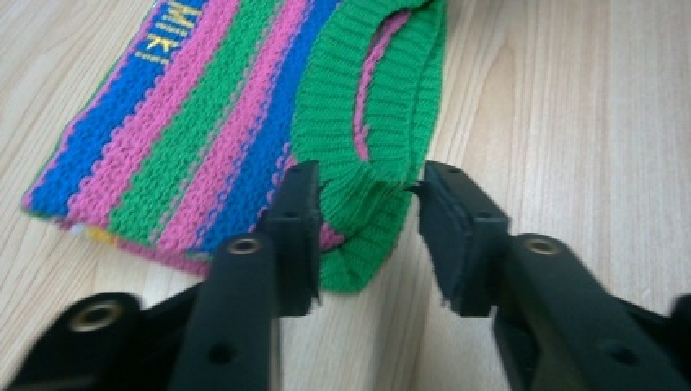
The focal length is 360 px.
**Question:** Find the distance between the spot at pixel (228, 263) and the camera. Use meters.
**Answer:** The depth is 0.069 m.

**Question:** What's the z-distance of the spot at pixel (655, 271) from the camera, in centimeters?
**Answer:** Its depth is about 11.1 cm.

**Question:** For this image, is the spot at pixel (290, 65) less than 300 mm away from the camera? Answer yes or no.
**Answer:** yes

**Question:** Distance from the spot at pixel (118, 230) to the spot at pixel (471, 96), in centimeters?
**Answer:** I'd say 13.9 cm.

